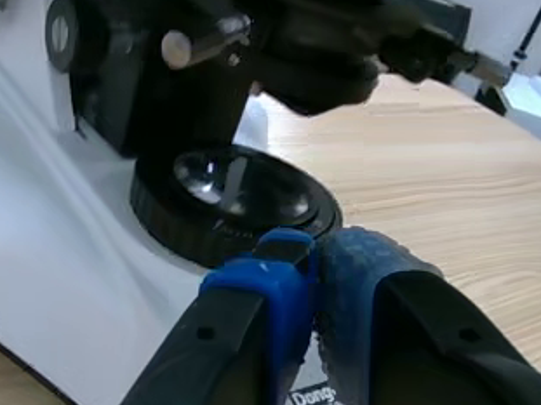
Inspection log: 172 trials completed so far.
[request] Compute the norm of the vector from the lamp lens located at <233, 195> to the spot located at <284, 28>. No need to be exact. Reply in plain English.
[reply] It comes to 5 centimetres.
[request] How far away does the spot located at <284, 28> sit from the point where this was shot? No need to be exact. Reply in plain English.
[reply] Around 17 centimetres.
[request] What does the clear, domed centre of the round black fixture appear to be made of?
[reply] It appears to be made of glass or a similarly transparent material.
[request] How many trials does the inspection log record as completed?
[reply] The inspection log records 172 trials as completed.
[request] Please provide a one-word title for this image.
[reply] Optics
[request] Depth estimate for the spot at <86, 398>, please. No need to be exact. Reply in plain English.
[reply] It's about 20 centimetres away.
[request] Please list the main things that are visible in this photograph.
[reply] The photograph shows a gripper with blue fingertips, a round lens in a black mount, black mechanical equipment, a white base and a surface with a wood-grain pattern.
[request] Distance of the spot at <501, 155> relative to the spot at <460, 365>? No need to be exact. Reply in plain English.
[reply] 56 centimetres or so.
